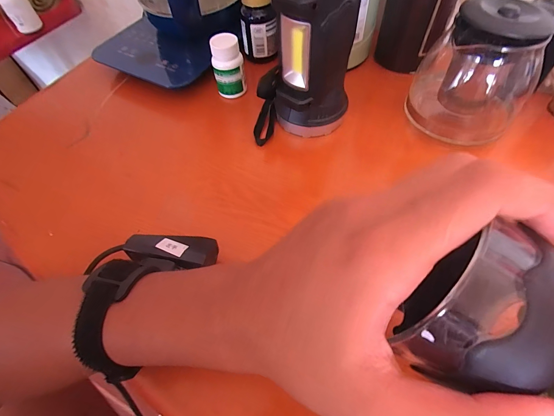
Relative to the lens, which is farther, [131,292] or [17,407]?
[17,407]

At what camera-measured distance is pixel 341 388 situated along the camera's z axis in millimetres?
115

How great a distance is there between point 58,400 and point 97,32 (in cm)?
79.2

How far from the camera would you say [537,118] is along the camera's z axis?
379 mm

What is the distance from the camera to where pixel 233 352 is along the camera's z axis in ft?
0.49

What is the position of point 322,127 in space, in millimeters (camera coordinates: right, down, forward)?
(53, -94, 355)

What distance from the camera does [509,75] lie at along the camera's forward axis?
11.01 inches

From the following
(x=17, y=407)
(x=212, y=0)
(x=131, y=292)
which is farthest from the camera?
(x=212, y=0)

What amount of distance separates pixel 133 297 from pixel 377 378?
0.14 metres

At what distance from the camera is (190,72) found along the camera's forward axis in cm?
47.4

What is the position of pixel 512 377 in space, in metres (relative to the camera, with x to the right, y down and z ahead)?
(0.076, 0.055, 0.102)

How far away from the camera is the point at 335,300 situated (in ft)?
0.39

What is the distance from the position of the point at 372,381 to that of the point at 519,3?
33.1cm

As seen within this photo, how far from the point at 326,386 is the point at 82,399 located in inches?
17.19

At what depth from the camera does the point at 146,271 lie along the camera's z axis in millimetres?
199

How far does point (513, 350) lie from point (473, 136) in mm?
295

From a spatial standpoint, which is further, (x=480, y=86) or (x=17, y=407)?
(x=17, y=407)

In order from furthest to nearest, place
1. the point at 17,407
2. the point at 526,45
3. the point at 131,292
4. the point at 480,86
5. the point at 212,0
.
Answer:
1. the point at 212,0
2. the point at 17,407
3. the point at 480,86
4. the point at 526,45
5. the point at 131,292

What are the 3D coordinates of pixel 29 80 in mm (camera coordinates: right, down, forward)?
(-948, -487, 1125)

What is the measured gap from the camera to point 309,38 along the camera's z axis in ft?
0.86

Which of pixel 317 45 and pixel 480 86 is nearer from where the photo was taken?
pixel 317 45

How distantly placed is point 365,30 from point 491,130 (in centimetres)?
19.1

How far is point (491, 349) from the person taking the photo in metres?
0.10
